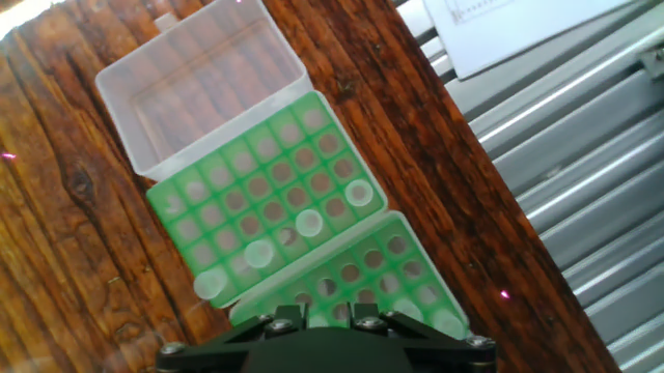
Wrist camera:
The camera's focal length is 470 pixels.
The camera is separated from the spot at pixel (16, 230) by 421 mm.
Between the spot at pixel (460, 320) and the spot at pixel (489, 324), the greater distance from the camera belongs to the spot at pixel (489, 324).
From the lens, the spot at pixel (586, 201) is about 420 mm away.
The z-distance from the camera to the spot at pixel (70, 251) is 422 mm.
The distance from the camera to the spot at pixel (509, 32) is 413 mm.
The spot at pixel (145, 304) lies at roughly 423 mm from the camera.
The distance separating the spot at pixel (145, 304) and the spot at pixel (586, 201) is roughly 405 mm.
